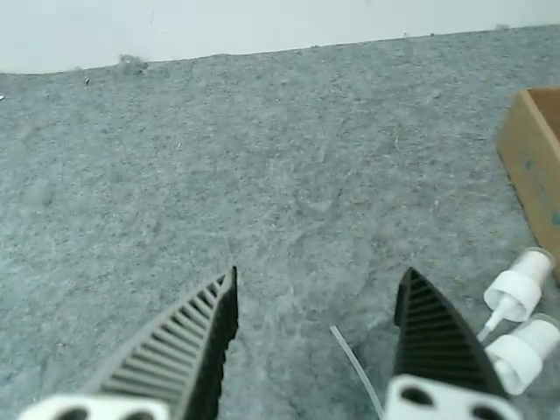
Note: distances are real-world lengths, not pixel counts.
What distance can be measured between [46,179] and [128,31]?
0.20 m

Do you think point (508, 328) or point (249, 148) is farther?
point (249, 148)

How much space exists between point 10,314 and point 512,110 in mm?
339

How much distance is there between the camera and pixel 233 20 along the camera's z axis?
1.316ft

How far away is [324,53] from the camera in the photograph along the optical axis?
37.7cm

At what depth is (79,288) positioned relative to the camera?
0.807ft

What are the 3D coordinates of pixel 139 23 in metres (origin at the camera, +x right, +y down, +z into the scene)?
(-0.145, -0.199, 0.410)

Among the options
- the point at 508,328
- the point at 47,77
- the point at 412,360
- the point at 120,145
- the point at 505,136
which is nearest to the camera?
the point at 412,360

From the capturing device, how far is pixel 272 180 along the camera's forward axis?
278 mm

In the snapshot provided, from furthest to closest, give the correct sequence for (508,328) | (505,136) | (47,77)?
(47,77), (505,136), (508,328)

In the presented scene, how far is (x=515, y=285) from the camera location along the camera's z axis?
19.6 centimetres

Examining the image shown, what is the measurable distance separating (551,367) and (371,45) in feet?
1.01

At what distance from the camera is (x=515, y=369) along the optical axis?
0.17m

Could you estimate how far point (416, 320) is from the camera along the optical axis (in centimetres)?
10.1

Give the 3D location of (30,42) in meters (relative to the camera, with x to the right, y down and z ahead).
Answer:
(-0.272, -0.188, 0.430)

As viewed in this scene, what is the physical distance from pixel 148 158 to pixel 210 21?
18.4 centimetres

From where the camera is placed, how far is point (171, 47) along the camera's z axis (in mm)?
422

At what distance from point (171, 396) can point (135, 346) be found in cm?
1.8

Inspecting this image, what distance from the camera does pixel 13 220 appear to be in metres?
0.29

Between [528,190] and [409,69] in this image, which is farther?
[409,69]

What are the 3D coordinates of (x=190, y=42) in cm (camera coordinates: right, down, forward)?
(-9.4, -18.2, 41.8)

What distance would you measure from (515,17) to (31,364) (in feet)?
1.61
